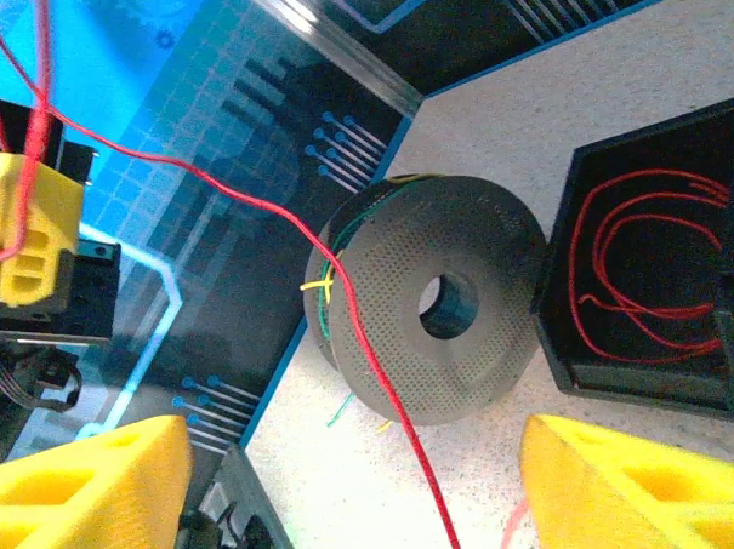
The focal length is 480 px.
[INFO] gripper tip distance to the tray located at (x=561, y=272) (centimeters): 28.4
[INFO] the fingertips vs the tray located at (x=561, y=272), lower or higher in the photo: lower
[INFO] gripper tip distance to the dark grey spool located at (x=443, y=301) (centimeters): 34.2
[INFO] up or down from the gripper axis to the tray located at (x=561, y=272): down
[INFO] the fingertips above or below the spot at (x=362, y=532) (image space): above
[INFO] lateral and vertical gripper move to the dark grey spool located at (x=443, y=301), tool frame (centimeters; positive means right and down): (8.3, 14.6)
